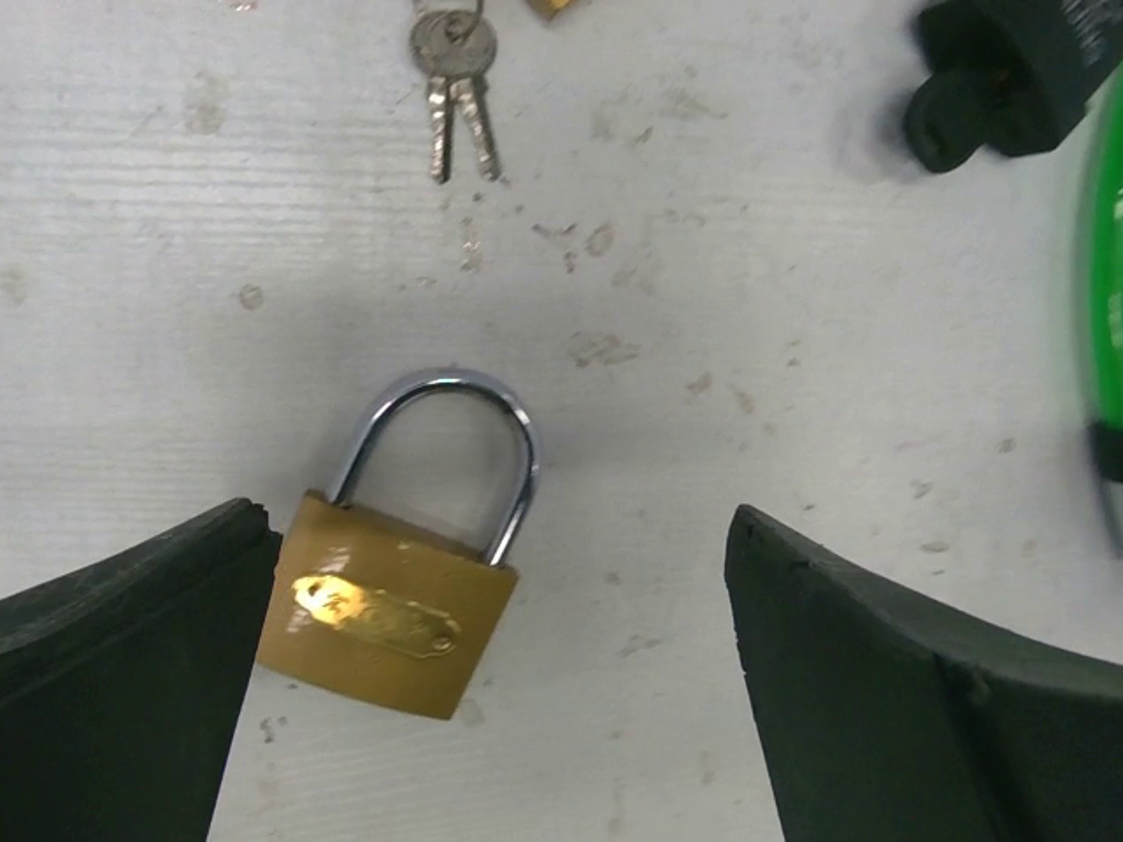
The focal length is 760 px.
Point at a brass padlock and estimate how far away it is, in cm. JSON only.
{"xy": [390, 597], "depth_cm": 21.6}
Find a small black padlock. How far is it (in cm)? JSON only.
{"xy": [1022, 53], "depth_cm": 20.9}
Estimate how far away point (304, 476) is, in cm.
21.8
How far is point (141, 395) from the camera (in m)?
0.20
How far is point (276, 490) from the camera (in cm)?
21.8
